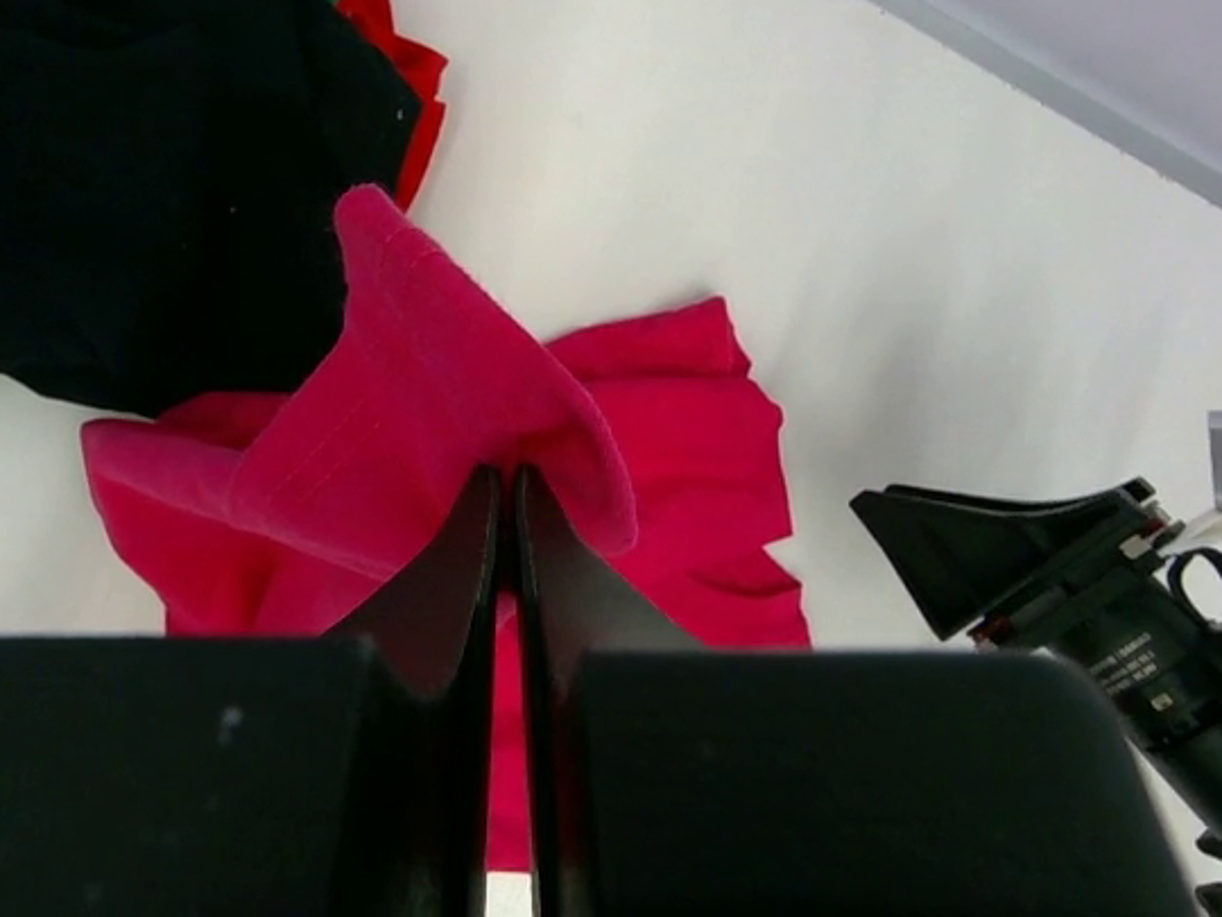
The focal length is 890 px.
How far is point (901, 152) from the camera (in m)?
0.56
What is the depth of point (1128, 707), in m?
0.37
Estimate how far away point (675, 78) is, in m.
0.54
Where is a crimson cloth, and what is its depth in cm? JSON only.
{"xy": [263, 510], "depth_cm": 17.4}
